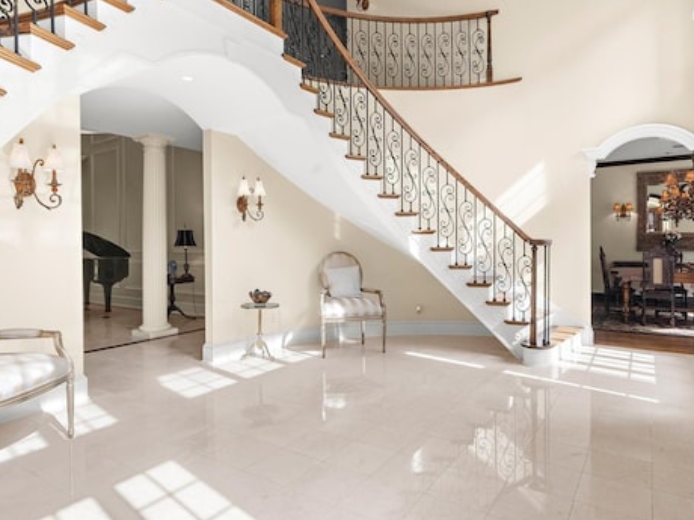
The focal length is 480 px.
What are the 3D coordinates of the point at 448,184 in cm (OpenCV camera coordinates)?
(130, -96, 605)

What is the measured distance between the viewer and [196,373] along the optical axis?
4.73 meters

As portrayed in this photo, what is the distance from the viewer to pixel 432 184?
607 centimetres

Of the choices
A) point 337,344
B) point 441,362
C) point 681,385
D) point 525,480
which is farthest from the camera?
point 337,344

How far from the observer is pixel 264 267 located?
5.65m

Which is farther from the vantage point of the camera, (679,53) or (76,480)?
(679,53)

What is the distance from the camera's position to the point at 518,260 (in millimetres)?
5858

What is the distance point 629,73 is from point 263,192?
4338 mm

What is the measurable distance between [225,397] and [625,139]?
501cm

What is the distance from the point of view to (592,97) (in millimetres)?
5471

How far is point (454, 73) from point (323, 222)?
109 inches

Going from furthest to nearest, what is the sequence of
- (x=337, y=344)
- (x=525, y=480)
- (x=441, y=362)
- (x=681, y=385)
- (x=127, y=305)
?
(x=127, y=305)
(x=337, y=344)
(x=441, y=362)
(x=681, y=385)
(x=525, y=480)

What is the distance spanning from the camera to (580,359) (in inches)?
195

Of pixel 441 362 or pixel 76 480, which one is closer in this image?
pixel 76 480

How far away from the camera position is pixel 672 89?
16.7 feet

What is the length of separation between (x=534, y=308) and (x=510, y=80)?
115 inches

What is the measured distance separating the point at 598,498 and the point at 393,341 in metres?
3.68

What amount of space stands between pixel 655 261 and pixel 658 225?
11.5 ft

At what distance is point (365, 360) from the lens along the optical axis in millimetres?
5048

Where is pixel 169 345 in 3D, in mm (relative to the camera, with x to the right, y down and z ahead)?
(-2127, 1030, 5924)

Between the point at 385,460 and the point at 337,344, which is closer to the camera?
the point at 385,460

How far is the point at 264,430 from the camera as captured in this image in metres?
3.28

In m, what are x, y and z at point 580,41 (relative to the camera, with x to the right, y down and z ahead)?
(2.76, -2.59, 5.53)
